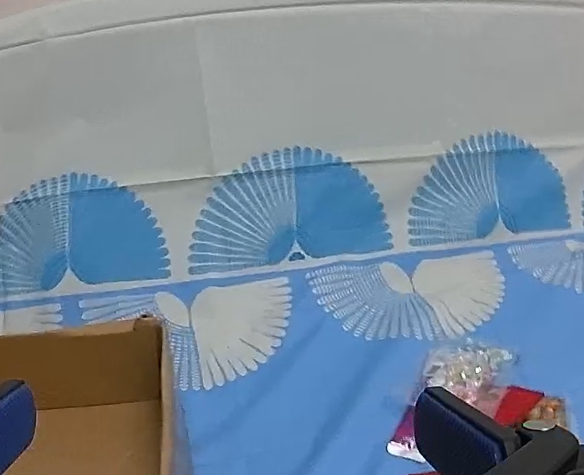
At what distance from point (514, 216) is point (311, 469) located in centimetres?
49.4

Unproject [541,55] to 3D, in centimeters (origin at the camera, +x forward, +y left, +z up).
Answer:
(79.7, -38.2, 27.3)

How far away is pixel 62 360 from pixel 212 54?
0.434 m

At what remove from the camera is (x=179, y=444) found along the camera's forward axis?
466 mm

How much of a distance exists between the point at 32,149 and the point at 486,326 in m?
0.637

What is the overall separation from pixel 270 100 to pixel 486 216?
34.8 cm

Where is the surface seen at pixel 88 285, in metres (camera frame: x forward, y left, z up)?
(0.735, 0.267, -0.063)

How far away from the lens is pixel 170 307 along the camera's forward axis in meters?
0.734

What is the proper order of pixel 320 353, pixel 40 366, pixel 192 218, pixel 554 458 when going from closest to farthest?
pixel 554 458
pixel 40 366
pixel 320 353
pixel 192 218

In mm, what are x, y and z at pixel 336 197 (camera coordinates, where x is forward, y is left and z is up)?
(788, -61, 54)

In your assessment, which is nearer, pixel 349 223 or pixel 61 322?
pixel 61 322

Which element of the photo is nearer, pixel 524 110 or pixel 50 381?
pixel 50 381

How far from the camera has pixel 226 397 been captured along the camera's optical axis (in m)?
0.634

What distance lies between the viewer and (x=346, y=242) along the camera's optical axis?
2.597 feet

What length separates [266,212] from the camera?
77.5 cm

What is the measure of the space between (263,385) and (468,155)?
0.437 m

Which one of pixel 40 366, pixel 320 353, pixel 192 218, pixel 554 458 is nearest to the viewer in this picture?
pixel 554 458

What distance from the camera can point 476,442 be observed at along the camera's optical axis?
0.103 meters

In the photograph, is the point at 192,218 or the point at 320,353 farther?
the point at 192,218

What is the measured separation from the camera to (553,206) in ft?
2.717

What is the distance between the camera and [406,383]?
2.035 ft

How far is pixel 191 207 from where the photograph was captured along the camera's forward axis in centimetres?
76.2

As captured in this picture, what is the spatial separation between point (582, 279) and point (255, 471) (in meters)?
0.510
